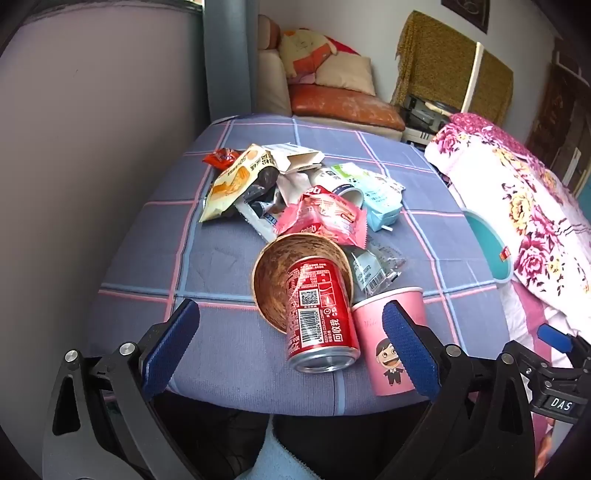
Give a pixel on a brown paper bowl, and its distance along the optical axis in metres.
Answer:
[273,273], 0.239 metres

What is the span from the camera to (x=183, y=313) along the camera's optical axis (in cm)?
9.1

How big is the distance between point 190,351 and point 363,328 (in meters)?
0.164

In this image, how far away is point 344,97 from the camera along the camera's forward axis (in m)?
1.070

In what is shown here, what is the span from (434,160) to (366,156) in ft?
1.647

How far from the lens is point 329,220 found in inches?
9.27

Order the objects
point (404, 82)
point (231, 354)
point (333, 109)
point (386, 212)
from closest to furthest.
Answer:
1. point (231, 354)
2. point (386, 212)
3. point (333, 109)
4. point (404, 82)

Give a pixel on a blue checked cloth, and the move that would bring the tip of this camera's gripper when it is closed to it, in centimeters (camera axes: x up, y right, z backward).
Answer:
(147,240), offset (3.5, -19.3, -13.8)

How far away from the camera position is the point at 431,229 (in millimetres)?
323

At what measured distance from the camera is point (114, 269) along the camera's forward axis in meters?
0.234

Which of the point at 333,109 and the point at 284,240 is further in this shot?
the point at 333,109

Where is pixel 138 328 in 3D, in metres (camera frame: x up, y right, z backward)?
(-0.095, -0.163, -0.192)

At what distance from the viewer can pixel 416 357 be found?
71mm

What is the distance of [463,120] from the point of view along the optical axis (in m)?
0.624

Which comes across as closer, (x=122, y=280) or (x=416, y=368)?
(x=416, y=368)

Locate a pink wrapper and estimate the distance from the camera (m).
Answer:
(325, 218), 0.239 m

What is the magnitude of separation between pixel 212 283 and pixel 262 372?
11.0cm

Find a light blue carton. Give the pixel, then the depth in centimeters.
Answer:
[380,199], 30.8 centimeters

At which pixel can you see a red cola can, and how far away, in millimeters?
(319,314), 166 millimeters

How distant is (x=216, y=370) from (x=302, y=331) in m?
0.098

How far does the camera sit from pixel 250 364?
0.187 meters

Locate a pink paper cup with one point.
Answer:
(387, 343)

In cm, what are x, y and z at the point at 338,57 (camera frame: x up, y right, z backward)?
(123.2, 33.1, -114.1)
